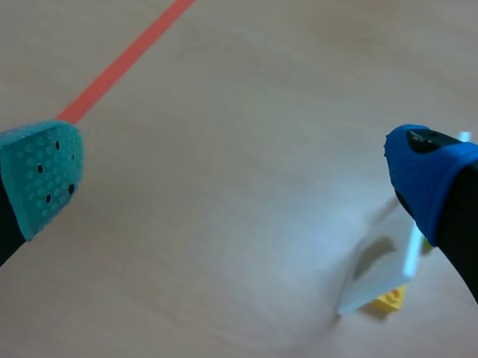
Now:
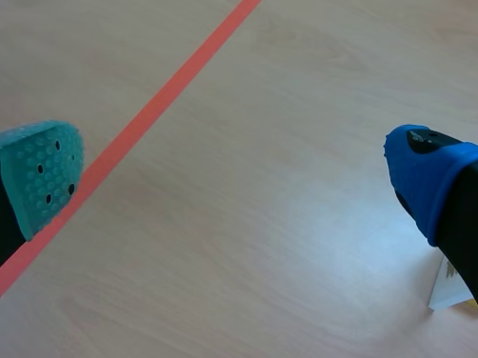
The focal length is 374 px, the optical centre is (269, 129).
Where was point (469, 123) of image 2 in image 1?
[385, 131]
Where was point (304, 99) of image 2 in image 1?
[224, 109]
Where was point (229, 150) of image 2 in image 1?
[144, 162]
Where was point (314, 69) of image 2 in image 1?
[237, 79]
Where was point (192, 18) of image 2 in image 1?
[115, 26]
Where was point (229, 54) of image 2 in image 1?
[150, 63]
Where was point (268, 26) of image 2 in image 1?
[192, 35]
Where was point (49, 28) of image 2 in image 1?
out of view
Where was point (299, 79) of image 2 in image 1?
[221, 89]
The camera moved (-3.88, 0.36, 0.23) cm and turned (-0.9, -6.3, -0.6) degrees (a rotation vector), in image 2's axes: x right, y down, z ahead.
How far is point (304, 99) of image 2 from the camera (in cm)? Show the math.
Match in image 1: (224, 109)
Lens distortion: small
Without the rotation = (224, 109) rotated by (0.9, 6.3, 0.6) degrees = (266, 103)
Disparity in x = 266 − 304 = -38 px
Pixels from centre = 266 − 269 = -3 px
Depth = (focal length × move right − pixels from centre × move ahead) ÷ disparity = (374 × (-3.88) − (-3) × 0.23) ÷ (-38) = (-1451.12 − (-0.69)) ÷ (-38) = -1450.43 ÷ (-38) = 38.2 cm
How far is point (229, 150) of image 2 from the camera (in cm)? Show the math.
Match in image 1: (144, 162)
Lens distortion: small
Without the rotation = (144, 162) rotated by (0.9, 6.3, 0.6) degrees = (188, 154)
Disparity in x = 188 − 229 = -41 px
Pixels from centre = 188 − 269 = -81 px
Depth = (focal length × move right − pixels from centre × move ahead) ÷ disparity = (374 × (-3.88) − (-81) × 0.23) ÷ (-41) = (-1451.12 − (-18.63)) ÷ (-41) = -1432.49 ÷ (-41) = 34.9 cm
